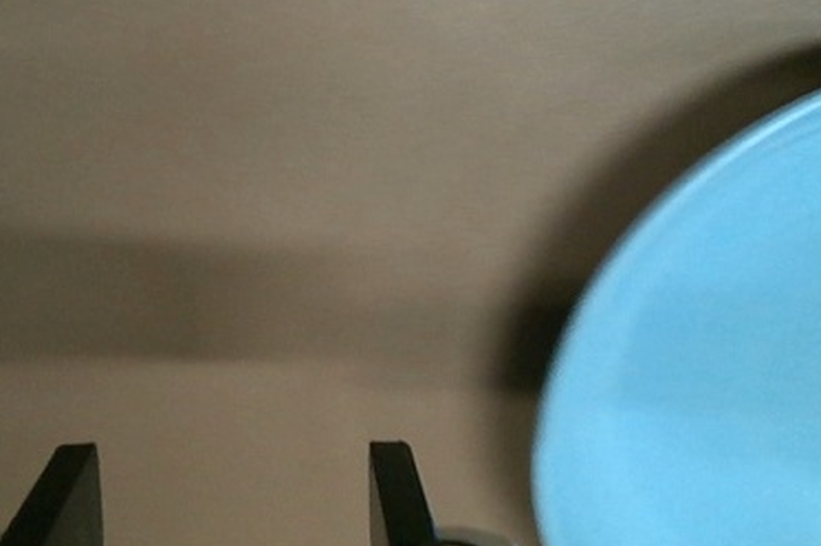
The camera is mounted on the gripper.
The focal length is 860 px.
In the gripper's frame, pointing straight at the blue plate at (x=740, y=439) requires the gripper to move down.
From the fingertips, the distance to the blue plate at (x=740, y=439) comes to 6.0 inches.
